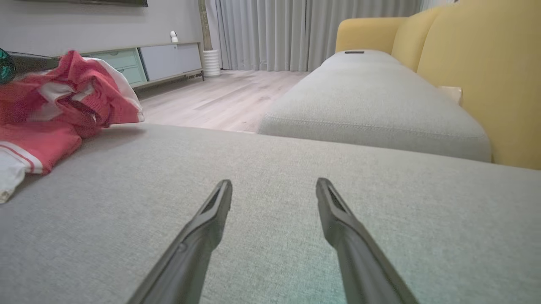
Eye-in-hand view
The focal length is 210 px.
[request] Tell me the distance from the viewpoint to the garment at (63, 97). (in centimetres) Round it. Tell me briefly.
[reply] 29 cm, roughly.
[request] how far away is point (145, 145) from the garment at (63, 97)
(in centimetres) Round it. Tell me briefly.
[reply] They're about 13 cm apart.
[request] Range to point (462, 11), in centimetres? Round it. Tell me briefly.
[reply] About 75 cm from the camera.
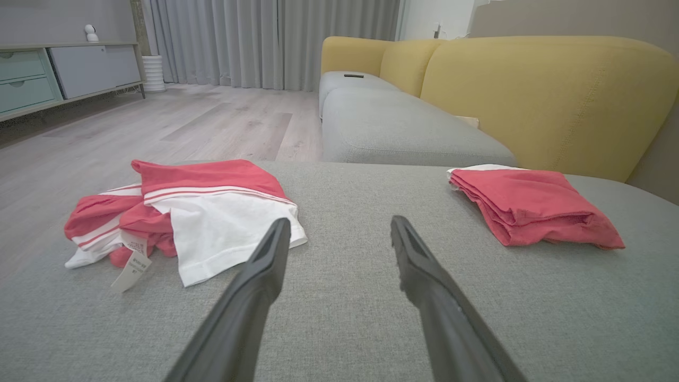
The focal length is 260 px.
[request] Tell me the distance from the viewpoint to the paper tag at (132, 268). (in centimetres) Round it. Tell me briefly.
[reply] 22 cm, roughly.
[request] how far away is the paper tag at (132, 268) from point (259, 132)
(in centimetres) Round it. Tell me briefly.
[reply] They're about 178 cm apart.
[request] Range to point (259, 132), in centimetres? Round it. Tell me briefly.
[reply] About 186 cm from the camera.
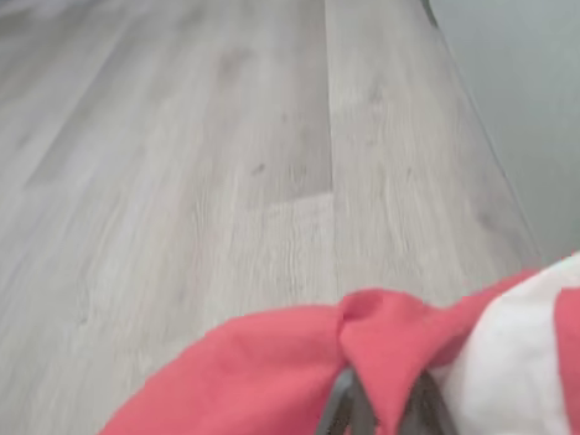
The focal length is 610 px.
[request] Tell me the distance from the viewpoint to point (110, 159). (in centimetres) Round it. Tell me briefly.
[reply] 153 cm, roughly.
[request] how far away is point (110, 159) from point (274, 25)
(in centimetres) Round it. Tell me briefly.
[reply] They're about 73 cm apart.
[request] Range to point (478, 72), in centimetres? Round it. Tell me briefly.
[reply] About 87 cm from the camera.
